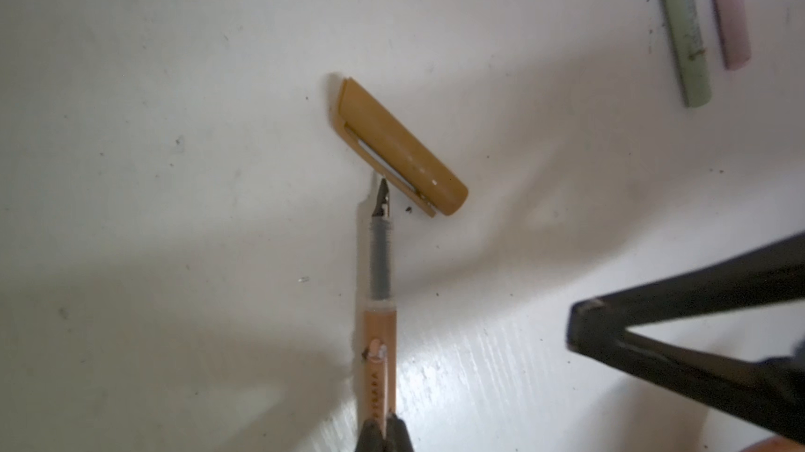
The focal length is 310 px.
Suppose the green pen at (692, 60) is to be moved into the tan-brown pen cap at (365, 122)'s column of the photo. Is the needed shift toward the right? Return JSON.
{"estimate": "no"}
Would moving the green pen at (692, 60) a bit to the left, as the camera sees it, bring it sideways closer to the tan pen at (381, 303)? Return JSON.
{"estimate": "yes"}
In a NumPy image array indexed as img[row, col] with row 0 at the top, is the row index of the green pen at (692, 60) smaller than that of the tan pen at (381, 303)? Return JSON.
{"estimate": "yes"}
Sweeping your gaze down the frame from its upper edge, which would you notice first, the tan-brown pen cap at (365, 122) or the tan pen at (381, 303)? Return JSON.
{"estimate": "the tan-brown pen cap"}
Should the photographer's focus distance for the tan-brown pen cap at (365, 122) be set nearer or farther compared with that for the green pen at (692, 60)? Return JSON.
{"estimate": "nearer"}
